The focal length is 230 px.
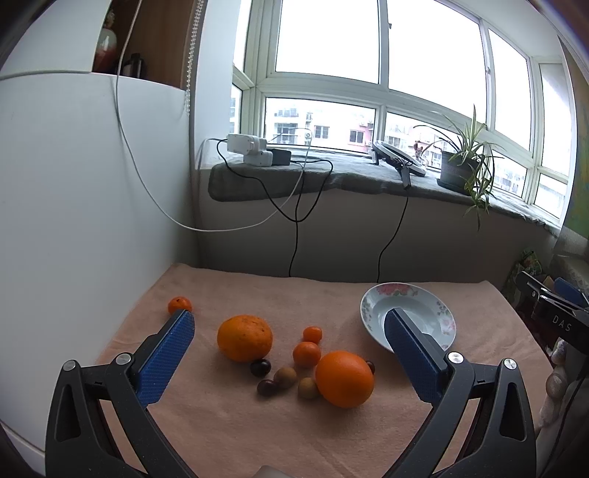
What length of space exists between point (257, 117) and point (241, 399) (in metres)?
1.240

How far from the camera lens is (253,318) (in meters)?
0.287

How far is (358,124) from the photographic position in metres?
1.141

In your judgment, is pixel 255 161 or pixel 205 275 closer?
pixel 205 275

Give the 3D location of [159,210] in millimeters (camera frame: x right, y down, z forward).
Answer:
(-259, -68, 392)

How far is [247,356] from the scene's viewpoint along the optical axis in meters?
0.253

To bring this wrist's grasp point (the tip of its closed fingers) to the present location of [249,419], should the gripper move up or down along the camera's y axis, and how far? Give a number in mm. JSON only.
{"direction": "down", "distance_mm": 164}

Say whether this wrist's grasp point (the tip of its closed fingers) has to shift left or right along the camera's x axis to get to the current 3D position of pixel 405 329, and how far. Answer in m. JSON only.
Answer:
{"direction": "right", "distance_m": 0.050}

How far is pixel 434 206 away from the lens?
0.514m

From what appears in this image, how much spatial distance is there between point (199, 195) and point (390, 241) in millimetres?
508

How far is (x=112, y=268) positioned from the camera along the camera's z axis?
0.264m

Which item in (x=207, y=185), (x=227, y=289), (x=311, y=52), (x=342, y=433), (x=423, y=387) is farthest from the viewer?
(x=311, y=52)

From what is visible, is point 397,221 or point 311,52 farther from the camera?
point 311,52

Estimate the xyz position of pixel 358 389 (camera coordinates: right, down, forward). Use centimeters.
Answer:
(7.2, 15.3, 19.6)

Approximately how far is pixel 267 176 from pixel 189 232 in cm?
24.7

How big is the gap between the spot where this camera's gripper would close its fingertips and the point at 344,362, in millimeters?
145

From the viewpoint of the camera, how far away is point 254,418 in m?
0.200

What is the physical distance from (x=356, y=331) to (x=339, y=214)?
0.292 m

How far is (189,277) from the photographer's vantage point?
42.5 cm

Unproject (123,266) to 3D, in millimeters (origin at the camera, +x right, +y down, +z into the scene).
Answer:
(-268, 35, 291)

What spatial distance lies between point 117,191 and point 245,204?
1.040 feet

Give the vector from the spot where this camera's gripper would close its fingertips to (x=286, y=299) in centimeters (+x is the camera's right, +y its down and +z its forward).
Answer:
(-0.6, 6.3, 26.4)

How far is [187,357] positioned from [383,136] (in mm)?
1358

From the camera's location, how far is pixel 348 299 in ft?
1.324

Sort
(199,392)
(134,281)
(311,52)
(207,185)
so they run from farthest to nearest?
(311,52), (207,185), (134,281), (199,392)

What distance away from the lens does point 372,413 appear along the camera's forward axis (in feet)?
0.669

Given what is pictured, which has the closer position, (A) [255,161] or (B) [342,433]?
(B) [342,433]
